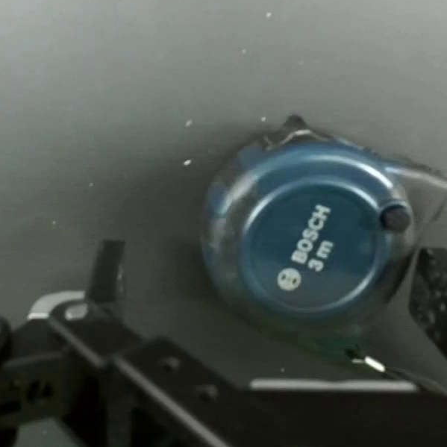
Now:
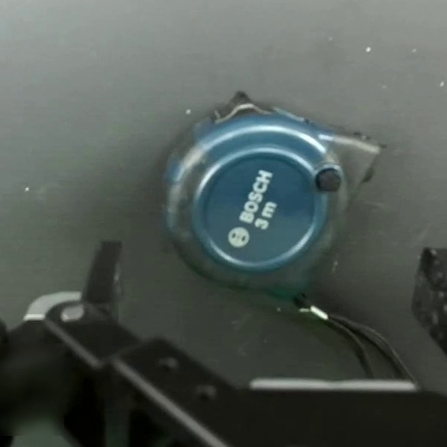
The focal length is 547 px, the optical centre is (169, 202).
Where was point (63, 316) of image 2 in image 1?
on the gripper
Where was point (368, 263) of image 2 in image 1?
out of view
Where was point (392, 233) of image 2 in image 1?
out of view
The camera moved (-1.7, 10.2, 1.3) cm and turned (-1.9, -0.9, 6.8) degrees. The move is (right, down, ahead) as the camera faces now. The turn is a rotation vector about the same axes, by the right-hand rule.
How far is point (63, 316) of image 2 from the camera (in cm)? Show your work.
Match in image 1: it moves with the camera, so can't triangulate
Depth ≈ 11.3 cm
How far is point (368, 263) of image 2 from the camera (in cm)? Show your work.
Match in image 1: out of view, so can't triangulate
Depth ≈ 21.5 cm
